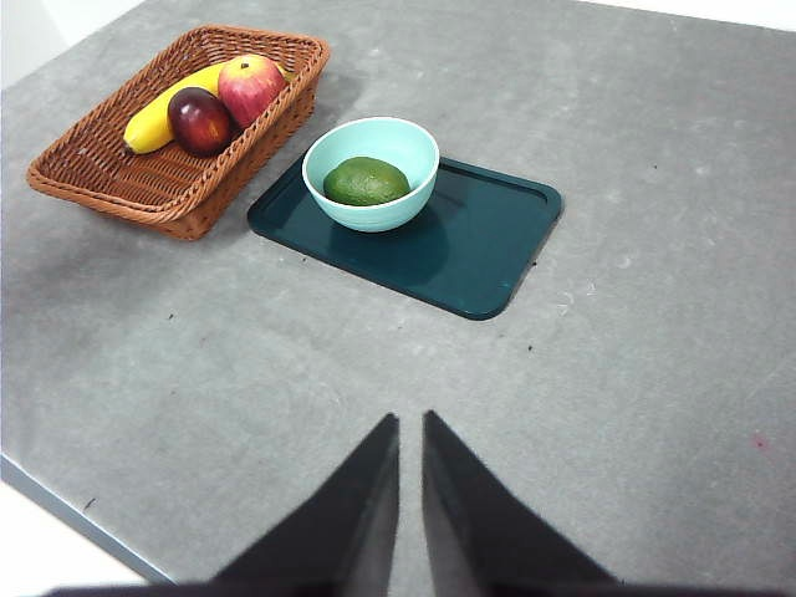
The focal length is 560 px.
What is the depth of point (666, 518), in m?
0.34
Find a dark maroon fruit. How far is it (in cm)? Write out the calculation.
Position in the image: (200, 121)
Opposite edges: (175, 136), (224, 106)
Span in the image = sqrt((224 - 175)**2 + (136 - 106)**2) = 57 px
Actual span ~ 5.7 cm
Distance from the camera = focal length * actual span / span in the image = 560 * 5.7 / 57 = 56.0 cm
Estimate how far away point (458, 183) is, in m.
0.55
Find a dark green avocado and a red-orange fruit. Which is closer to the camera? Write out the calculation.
Dark green avocado: pixel (367, 183), depth ~ 48.1 cm
Red-orange fruit: pixel (250, 87), depth ~ 56.0 cm
Comparison: 48.1 < 56.0
Closer: dark green avocado
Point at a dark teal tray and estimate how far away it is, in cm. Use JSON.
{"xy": [479, 243], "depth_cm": 49.4}
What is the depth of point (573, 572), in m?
0.07
